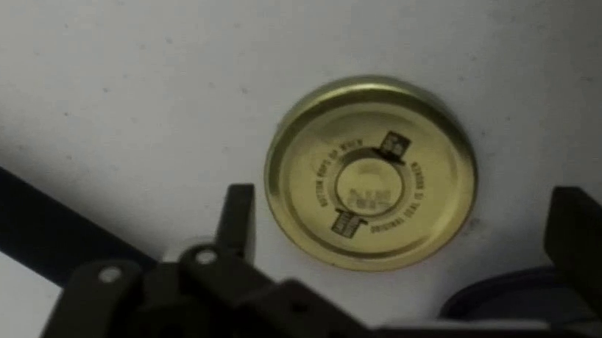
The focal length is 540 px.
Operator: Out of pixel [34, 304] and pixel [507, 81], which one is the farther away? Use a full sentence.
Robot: Between pixel [507, 81] and pixel [34, 304], the one that lies farther from the camera is pixel [34, 304].
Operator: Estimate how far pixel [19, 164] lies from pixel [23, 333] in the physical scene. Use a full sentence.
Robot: Pixel [23, 333] and pixel [19, 164] are 7.7cm apart.
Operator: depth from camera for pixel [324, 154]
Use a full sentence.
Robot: Pixel [324, 154] lies at roughly 16.7cm from the camera.
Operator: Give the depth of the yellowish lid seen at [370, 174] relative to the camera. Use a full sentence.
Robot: In this image, the depth of the yellowish lid seen at [370, 174] is roughly 16.8cm.
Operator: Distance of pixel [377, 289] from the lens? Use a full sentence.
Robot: From the viewpoint of this photo, pixel [377, 289] is 19.6cm away.
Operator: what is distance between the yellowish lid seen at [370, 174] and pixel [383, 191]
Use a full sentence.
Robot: The Euclidean distance from the yellowish lid seen at [370, 174] to pixel [383, 191] measures 0.7cm.
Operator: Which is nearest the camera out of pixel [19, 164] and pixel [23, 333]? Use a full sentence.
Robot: In this photo, of pixel [19, 164] and pixel [23, 333], the one closer to the camera is pixel [19, 164].
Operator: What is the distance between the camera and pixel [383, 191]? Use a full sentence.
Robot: Pixel [383, 191] lies at roughly 17.0cm from the camera.
